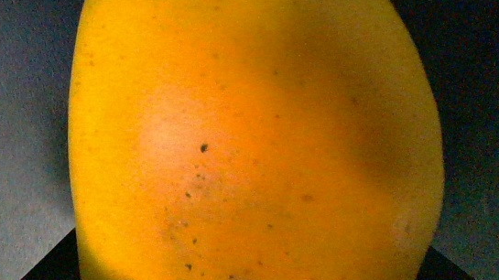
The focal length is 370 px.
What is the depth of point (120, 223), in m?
0.060
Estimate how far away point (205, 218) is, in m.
0.056
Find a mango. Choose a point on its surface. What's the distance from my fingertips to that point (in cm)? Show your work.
Where the fingertips would meet: at (235, 201), depth ≈ 10.0 cm
Mango: at (252, 134), depth ≈ 5.5 cm
Ahead = object depth − fingertip depth = 5.5 − 10.0 = -4.5 cm
Right of the fingertips ≈ -0.1 cm
Down from the fingertips ≈ -2.0 cm
Total distance = √(ahead² + right² + down²) = √((-4.5)² + (-0.1)² + (-2.0)²) = 4.9 cm
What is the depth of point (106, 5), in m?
0.061
